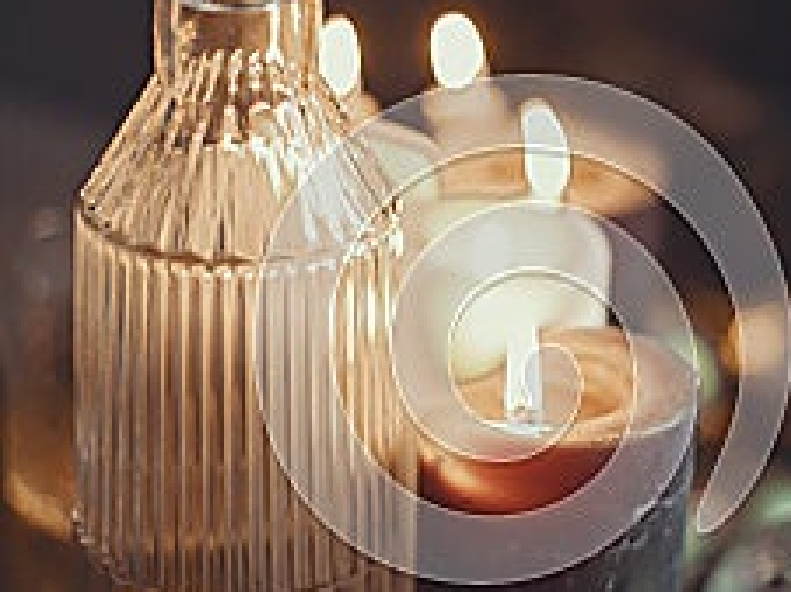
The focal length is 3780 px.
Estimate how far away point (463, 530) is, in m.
0.874
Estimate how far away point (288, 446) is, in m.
0.893
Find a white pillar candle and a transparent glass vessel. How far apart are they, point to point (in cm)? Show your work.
White pillar candle: pixel (502, 264), depth: about 96.8 cm
Transparent glass vessel: pixel (180, 327), depth: about 88.6 cm
Offset in the image plane: about 7.7 cm
Depth offset = 96.8 - 88.6 = 8.2 cm
Straight-line distance = sqrt(offset in the image plane^2 + depth offset^2) = sqrt(7.7^2 + 8.2^2) = 11.2 cm
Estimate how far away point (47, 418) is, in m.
0.990
